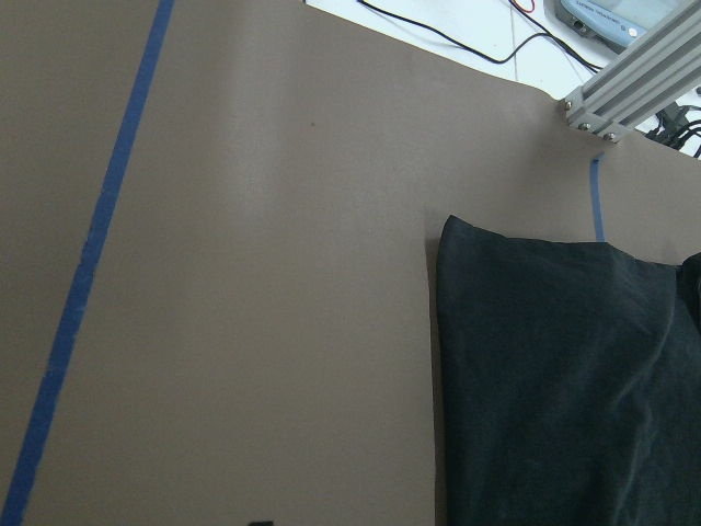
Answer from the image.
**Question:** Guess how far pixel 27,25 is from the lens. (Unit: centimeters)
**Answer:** Estimated at 32.4 cm.

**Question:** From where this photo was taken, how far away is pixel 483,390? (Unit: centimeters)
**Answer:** 35.6 cm.

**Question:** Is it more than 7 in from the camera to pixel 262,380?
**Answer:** yep

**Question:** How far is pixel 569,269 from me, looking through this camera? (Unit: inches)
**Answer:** That's 16.7 in.

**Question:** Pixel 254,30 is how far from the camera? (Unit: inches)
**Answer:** Close to 15.4 in.

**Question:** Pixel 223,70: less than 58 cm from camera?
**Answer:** yep

